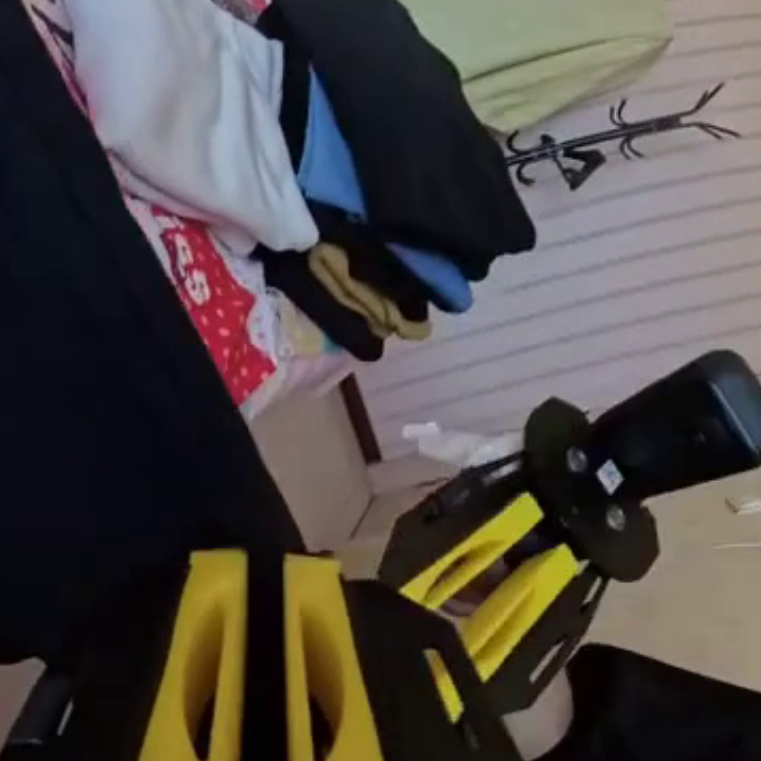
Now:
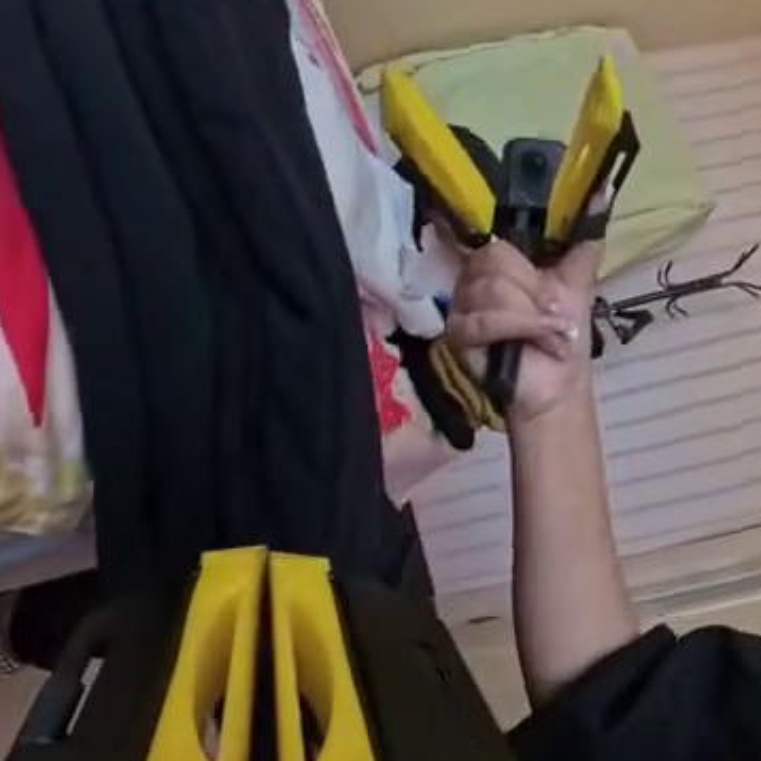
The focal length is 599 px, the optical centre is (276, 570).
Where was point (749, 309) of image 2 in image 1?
[710, 151]
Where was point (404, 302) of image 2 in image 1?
[263, 218]
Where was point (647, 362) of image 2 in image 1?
[597, 206]
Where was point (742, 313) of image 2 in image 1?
[703, 155]
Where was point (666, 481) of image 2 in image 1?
[619, 333]
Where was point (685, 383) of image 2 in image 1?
[639, 230]
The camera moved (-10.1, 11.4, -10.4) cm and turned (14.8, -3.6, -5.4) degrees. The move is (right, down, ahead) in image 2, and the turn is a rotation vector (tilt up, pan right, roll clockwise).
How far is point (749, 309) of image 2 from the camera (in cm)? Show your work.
Same point in image 1: (710, 151)
Lens distortion: too large to triangulate
Depth by eye ≈ 182.3 cm
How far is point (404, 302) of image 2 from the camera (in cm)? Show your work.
Same point in image 1: (263, 218)
Lens distortion: too large to triangulate
Depth by eye ≈ 59.3 cm
